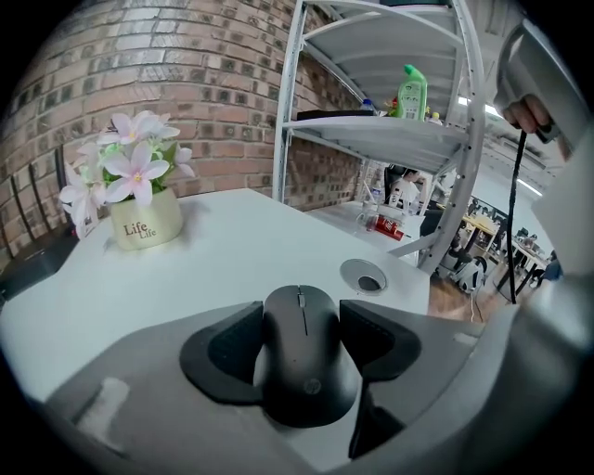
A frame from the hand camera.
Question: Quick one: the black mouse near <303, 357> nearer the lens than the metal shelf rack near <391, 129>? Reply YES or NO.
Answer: YES

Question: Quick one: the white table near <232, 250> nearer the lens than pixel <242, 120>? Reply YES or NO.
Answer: YES

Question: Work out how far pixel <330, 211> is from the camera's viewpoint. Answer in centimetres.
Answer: 88 centimetres

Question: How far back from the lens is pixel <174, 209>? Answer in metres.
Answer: 0.19 metres

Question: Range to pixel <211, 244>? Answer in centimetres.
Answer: 19 centimetres

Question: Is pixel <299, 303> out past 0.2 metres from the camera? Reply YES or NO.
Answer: NO

